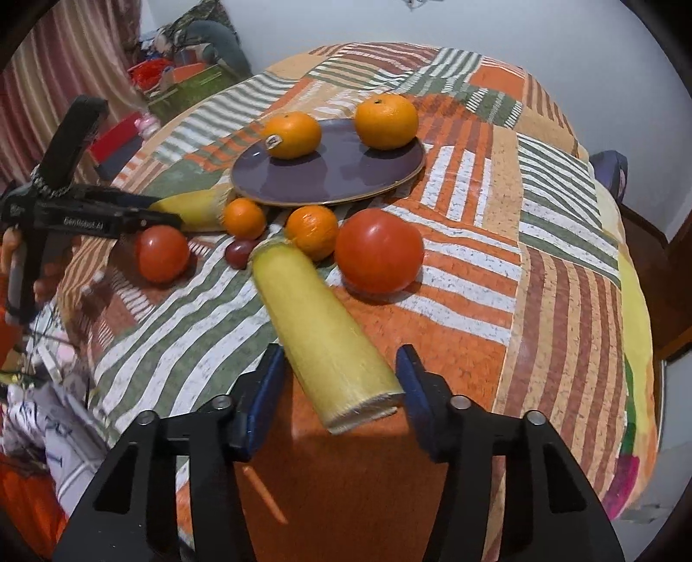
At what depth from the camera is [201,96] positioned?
107.7 centimetres

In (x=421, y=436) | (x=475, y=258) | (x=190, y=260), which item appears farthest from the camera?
(x=190, y=260)

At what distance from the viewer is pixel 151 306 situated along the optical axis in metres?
0.162

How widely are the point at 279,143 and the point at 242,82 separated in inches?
12.98

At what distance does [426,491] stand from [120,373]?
0.582ft

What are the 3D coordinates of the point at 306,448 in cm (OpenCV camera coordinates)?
(-1.4, 7.1, 10.2)

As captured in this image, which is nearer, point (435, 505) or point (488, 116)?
point (435, 505)

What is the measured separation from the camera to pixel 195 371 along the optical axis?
119 mm

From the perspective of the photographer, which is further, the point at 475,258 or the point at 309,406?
the point at 475,258

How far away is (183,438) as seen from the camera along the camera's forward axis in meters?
0.061

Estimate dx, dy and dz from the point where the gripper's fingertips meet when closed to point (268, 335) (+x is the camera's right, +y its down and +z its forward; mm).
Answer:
(-39, -10, 11)

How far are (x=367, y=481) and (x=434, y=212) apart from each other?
18.9 centimetres

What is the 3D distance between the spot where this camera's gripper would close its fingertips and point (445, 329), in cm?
6.3

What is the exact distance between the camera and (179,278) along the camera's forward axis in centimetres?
18.2

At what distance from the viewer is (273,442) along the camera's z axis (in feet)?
0.339

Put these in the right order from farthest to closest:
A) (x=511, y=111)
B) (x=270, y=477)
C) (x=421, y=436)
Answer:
1. (x=511, y=111)
2. (x=270, y=477)
3. (x=421, y=436)

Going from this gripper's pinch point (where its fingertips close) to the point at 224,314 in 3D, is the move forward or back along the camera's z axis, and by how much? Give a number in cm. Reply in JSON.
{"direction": "forward", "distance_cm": 2.2}

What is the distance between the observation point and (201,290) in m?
0.172

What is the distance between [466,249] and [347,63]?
1.660 feet

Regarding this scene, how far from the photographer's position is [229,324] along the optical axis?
144 mm

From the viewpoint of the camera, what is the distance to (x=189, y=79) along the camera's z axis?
3.141 ft

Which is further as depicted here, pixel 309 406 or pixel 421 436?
pixel 309 406

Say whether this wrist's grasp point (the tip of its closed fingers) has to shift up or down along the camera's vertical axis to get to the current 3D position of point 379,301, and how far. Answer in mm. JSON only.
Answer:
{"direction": "up", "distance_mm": 28}

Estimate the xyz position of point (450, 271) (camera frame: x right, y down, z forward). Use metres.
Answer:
(0.072, -0.010, 0.163)

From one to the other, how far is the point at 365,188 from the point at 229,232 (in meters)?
0.113

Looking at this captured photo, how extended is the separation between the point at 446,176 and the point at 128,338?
0.286 m

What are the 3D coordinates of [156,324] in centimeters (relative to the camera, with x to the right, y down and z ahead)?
(-12.0, 2.4, 14.6)
